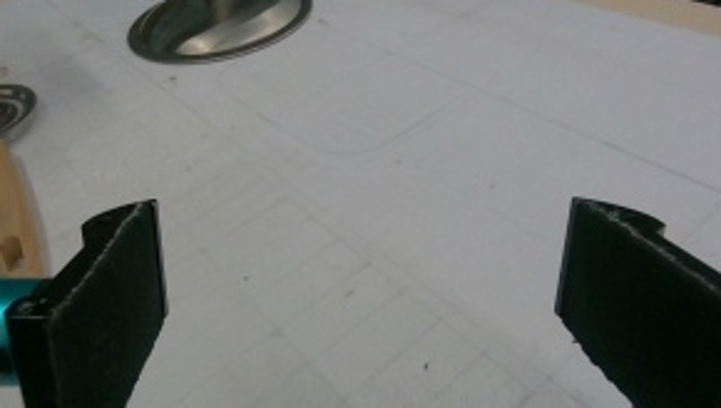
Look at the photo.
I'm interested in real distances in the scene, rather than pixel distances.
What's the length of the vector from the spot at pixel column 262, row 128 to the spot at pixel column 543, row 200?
15.4 centimetres

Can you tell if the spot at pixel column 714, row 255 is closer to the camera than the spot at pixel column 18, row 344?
no

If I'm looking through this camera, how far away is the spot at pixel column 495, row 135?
28.4 centimetres

